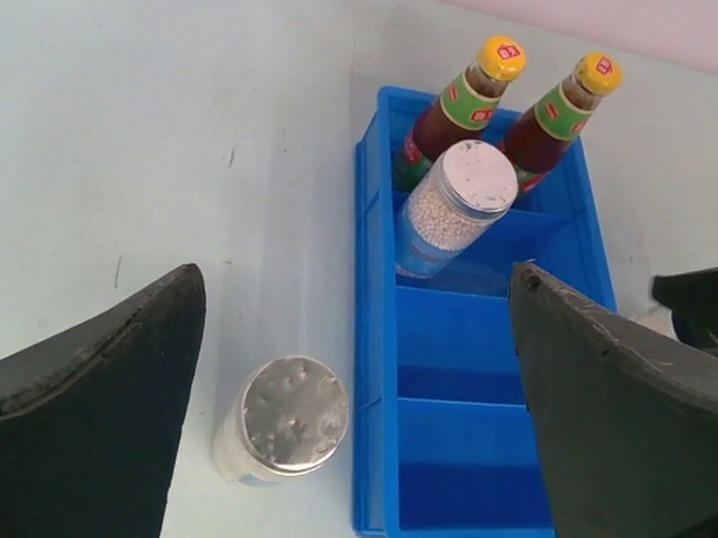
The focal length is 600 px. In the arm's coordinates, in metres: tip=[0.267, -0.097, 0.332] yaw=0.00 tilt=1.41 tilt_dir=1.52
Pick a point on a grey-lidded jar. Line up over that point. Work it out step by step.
Grey-lidded jar: pixel (285, 421)
Where the gripper would land: (250, 413)
Error right in the picture ≈ 0.018 m
Error up in the picture ≈ -0.002 m
Picture right, in the arm's axes = (cos(yaw), sin(yaw)) = (cos(0.00), sin(0.00)) = (1.000, 0.000)
Picture up, in the arm's axes = (-sin(yaw), cos(yaw)) = (0.000, 1.000)
Move = error right * picture right + error up * picture up = 0.018 * (1.000, 0.000) + (-0.002) * (0.000, 1.000) = (0.018, -0.002) m
New position = tip + move = (0.267, -0.097) + (0.018, -0.002) = (0.285, -0.099) m
Distance to move = sqrt(0.018^2 + (-0.002)^2) = 0.018 m
Lined up already (within 0.02 m)? 0.018 < 0.02, so yes
